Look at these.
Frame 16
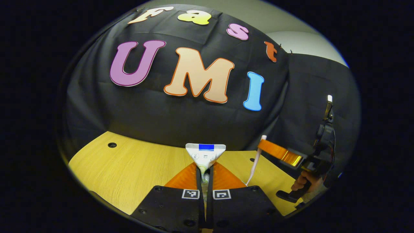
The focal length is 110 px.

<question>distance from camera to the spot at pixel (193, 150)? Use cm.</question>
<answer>approx. 12 centimetres</answer>
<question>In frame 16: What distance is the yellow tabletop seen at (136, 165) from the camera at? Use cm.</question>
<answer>approx. 32 centimetres</answer>
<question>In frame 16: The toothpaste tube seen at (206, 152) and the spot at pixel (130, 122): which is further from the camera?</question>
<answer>the spot at pixel (130, 122)</answer>
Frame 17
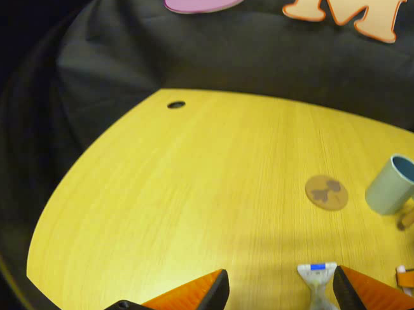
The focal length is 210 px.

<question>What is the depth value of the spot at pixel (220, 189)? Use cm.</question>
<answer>approx. 31 centimetres</answer>
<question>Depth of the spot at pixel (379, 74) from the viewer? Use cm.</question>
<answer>approx. 38 centimetres</answer>
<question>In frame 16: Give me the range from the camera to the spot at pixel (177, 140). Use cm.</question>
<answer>approx. 58 centimetres</answer>
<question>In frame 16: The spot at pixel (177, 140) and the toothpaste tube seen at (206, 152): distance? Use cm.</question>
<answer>approx. 50 centimetres</answer>
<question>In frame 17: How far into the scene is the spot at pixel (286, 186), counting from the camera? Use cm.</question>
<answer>approx. 30 centimetres</answer>
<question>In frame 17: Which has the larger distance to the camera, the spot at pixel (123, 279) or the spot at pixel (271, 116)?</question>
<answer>the spot at pixel (271, 116)</answer>
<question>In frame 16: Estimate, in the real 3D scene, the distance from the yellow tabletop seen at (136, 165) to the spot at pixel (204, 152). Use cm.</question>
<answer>approx. 40 centimetres</answer>
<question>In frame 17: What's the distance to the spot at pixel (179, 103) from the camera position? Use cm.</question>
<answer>approx. 57 centimetres</answer>
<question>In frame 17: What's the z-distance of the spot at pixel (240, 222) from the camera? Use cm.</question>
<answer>approx. 26 centimetres</answer>
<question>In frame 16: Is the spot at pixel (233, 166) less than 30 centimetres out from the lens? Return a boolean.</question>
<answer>false</answer>
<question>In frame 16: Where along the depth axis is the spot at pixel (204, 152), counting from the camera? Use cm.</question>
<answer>approx. 12 centimetres</answer>
